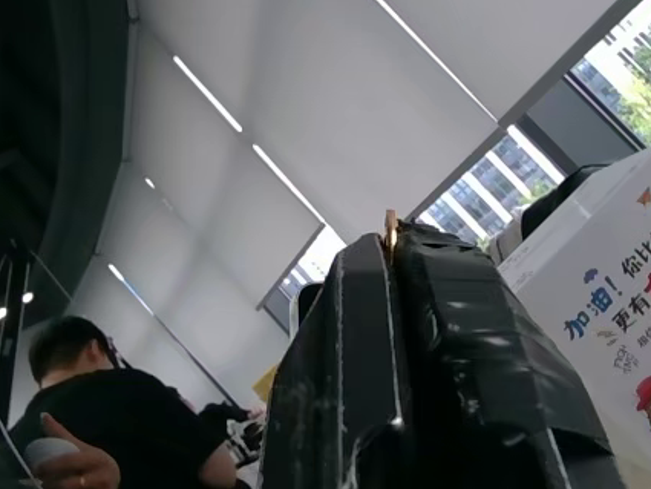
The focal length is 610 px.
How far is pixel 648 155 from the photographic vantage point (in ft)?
1.407

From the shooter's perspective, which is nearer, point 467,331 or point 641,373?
point 467,331

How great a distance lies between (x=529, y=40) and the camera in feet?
4.433

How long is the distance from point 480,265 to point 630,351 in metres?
0.381

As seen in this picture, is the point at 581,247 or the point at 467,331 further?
the point at 581,247

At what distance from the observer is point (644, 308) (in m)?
0.406

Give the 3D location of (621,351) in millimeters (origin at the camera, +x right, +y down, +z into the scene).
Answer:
(196, 71, 404)

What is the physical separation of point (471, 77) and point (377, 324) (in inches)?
63.75

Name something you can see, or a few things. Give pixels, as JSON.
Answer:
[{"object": "seated person", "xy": [124, 433]}]

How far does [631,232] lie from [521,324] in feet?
1.301

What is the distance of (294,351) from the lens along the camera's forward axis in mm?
69

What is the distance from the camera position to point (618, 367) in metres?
0.403

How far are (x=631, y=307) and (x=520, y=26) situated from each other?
3.644 ft

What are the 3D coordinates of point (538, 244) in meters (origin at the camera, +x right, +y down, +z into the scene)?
(0.173, 0.000, 0.493)

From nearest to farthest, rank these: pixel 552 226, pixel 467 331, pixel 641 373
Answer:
pixel 467 331, pixel 641 373, pixel 552 226

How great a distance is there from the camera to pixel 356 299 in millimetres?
70

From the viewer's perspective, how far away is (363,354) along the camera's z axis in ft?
0.207

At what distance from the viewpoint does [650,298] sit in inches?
16.01
